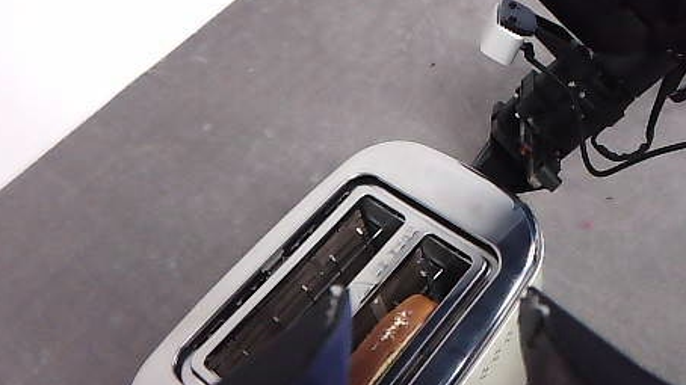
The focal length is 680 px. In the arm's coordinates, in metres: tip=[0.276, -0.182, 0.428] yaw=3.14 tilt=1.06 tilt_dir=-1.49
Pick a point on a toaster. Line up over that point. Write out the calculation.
Toaster: at (455, 249)
Where the gripper would land: below the image
Offset right in the image: about -0.023 m
Offset up in the image: about 0.163 m
Image right, in the arm's axes = (cos(yaw), sin(yaw)) = (cos(3.14), sin(3.14)) = (-1.000, 0.002)
Image up, in the arm's axes = (-sin(yaw), cos(yaw)) = (-0.002, -1.000)
Move = offset right * image right + offset up * image up = -0.023 * (-1.000, 0.002) + 0.163 * (-0.002, -1.000) = (0.023, -0.163) m
Target = tip + move = (0.276, -0.182) + (0.023, -0.163) = (0.299, -0.345) m
Distance to move = sqrt(0.023^2 + (-0.163)^2) = 0.165 m
Lined up to begin with (within 0.02 m)? 0.165 >= 0.02, so no
